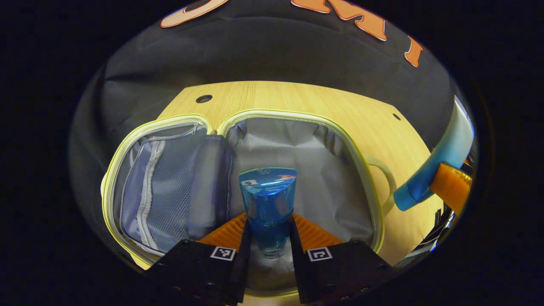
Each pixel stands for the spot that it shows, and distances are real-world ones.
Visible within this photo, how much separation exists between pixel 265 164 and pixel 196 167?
115 mm

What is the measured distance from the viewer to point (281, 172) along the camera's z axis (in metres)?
0.102

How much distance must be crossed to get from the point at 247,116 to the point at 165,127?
0.531 ft

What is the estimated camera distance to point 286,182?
0.093 meters

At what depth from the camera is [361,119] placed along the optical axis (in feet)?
1.274

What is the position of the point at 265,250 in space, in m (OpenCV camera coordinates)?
(-0.008, 0.119, 0.117)

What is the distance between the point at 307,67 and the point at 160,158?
0.548 metres

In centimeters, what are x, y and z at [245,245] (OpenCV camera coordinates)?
(-2.0, 7.7, 8.0)

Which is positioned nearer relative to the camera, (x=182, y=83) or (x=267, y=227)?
(x=267, y=227)

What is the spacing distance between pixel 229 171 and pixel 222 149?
4.0cm

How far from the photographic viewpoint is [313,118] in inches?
8.86

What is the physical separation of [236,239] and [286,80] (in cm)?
56.4

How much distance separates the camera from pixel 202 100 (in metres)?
0.349

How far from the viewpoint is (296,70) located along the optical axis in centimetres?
41.2

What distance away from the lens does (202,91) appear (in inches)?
15.02

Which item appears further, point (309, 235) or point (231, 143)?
point (231, 143)

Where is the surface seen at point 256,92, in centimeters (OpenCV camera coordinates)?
(-5.3, -23.3, 39.5)

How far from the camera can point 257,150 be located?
0.783 ft

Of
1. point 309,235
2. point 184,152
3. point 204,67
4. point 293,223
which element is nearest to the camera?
point 309,235

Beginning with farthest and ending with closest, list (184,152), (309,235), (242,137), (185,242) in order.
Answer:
(242,137), (184,152), (309,235), (185,242)

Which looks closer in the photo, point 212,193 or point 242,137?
point 212,193

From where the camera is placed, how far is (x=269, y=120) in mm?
222

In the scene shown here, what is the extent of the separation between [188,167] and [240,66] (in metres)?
0.425
